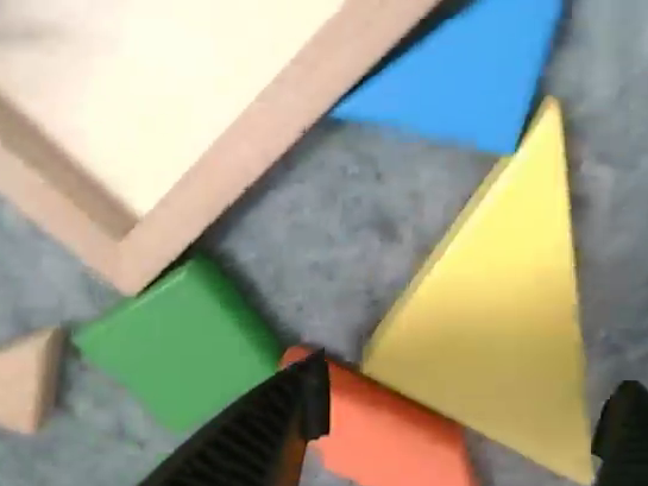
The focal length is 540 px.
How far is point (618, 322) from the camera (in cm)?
13.1
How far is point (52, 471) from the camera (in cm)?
17.1
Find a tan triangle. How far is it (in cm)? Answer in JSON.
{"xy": [20, 371], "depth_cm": 13.9}
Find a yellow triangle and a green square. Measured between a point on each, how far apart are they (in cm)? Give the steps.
Yellow triangle: pixel (479, 339), depth ≈ 12.7 cm
Green square: pixel (187, 345), depth ≈ 13.0 cm
Difference across the image ≈ 7.0 cm
Depth difference = 13.0 - 12.7 = 0.3 cm
Distance = √(difference across the image² + depth difference²) = √(7.0² + 0.3²) = 7.0 cm
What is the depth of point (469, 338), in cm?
12.7
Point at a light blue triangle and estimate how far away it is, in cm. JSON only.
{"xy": [461, 88], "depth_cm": 9.9}
